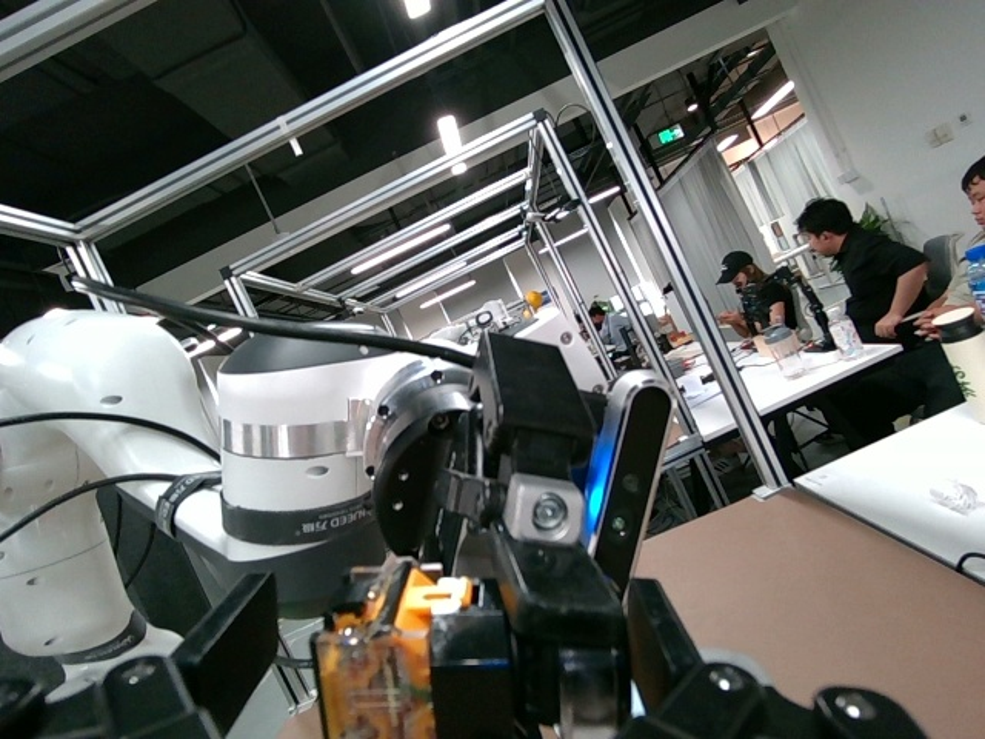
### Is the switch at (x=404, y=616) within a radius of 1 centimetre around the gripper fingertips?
No.

